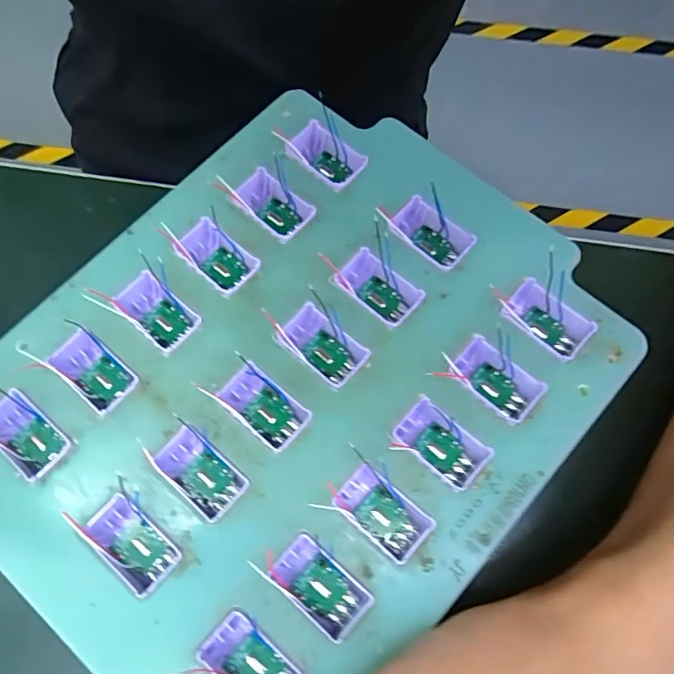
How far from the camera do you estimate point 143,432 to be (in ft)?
0.520

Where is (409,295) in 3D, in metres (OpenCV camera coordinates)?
(0.027, -0.014, 0.195)

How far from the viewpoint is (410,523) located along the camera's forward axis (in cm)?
16.2

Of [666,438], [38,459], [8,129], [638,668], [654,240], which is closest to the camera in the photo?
[638,668]

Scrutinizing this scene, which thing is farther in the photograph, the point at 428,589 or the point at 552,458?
the point at 552,458

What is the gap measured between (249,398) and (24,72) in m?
0.505

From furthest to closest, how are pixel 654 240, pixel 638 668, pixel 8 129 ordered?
pixel 654 240 → pixel 8 129 → pixel 638 668

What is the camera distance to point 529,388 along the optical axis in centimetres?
18.1

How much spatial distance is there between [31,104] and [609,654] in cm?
62.3

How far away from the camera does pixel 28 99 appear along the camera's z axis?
0.496 metres

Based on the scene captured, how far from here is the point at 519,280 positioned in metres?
0.196

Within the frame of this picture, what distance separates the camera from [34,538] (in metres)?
0.139

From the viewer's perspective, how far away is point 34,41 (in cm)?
49.5

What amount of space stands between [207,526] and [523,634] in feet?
0.339

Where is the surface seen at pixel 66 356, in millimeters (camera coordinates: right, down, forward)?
(-103, 8, 172)

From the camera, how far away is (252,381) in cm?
17.7

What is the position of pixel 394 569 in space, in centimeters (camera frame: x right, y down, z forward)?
(1.9, 7.6, 14.6)

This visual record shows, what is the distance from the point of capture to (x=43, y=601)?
0.132 meters

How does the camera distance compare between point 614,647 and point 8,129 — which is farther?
point 8,129

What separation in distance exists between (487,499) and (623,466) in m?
0.079

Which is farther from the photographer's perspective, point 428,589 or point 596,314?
point 596,314

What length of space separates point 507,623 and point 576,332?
0.110 meters
